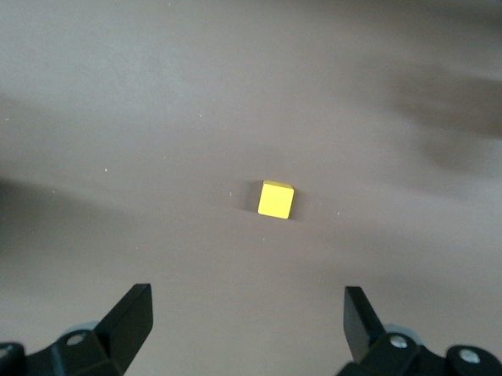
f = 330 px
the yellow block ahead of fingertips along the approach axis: 14.2 inches
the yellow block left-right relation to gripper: right
